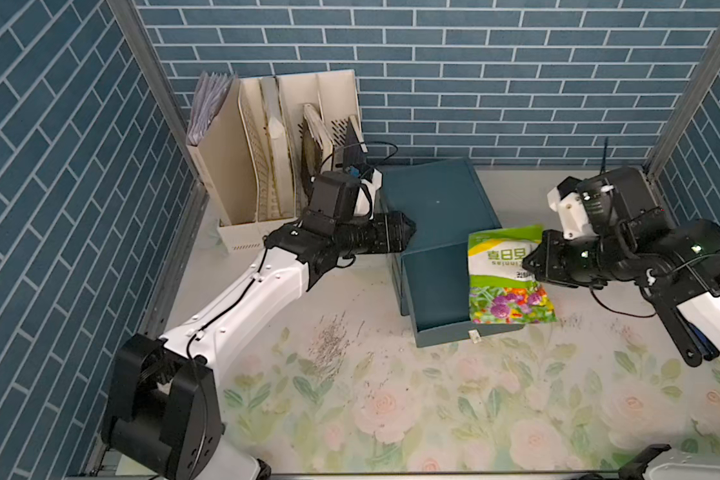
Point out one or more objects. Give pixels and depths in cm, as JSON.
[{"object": "dark striped notebook", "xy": [342, 130], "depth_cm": 117.5}, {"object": "beige patterned book", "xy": [317, 140], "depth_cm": 98.6}, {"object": "purple folder stack", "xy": [211, 92], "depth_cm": 95.1}]
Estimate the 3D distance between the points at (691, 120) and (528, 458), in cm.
84.6
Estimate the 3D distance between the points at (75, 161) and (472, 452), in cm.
83.7
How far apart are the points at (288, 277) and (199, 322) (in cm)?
11.2
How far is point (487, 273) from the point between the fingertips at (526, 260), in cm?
6.2
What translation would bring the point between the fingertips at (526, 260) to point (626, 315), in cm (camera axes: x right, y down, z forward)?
8.4, 5.0, -14.4
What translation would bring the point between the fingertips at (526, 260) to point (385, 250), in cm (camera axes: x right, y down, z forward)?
-21.3, -1.3, 3.3
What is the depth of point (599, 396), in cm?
87.3
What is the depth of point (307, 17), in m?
0.963
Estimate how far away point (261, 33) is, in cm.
98.7
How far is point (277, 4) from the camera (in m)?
0.938
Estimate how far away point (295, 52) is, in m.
1.022
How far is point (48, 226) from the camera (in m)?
0.742
